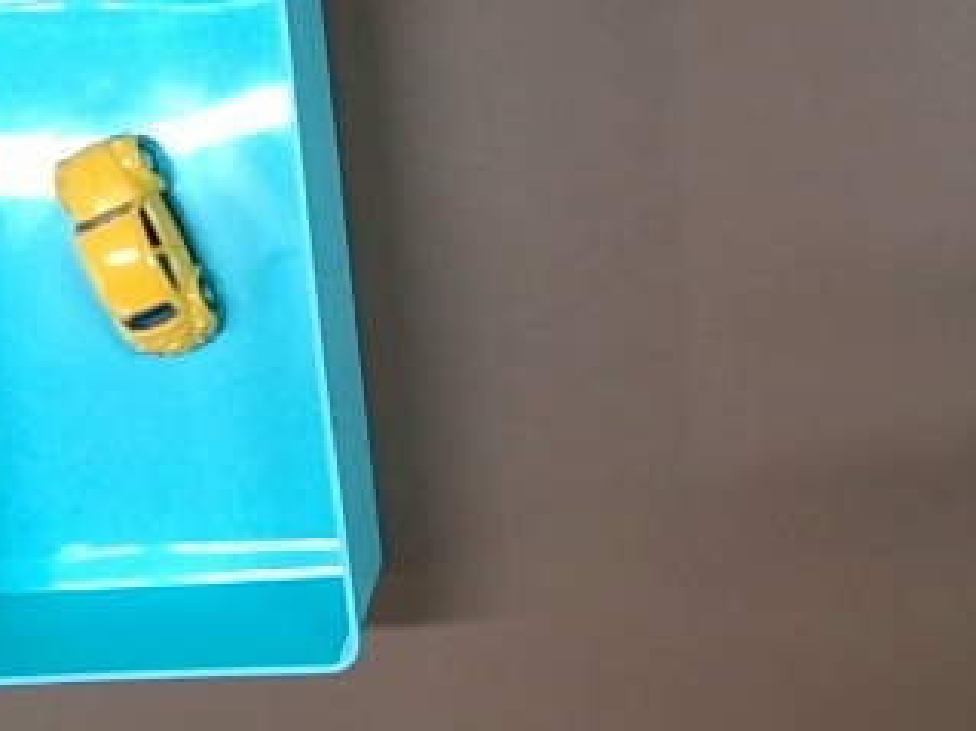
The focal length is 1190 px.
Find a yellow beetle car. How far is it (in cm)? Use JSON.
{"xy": [111, 188], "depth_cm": 54.9}
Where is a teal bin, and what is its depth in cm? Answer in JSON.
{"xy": [50, 503], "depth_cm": 62.1}
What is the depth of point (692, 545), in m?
0.603
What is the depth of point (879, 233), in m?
0.563
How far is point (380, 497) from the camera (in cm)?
60.7
